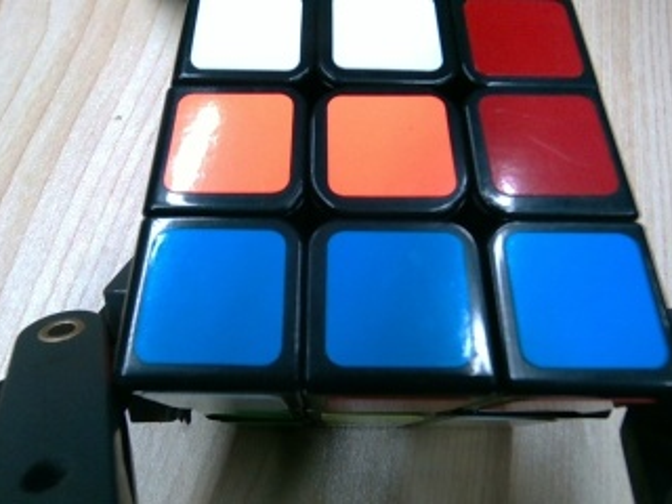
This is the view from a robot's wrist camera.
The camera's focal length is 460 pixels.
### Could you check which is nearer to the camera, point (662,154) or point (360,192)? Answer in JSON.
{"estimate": "point (360,192)"}

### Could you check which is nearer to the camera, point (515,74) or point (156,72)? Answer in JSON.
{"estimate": "point (515,74)"}

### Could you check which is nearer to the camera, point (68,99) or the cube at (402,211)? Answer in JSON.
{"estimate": "cube at (402,211)"}

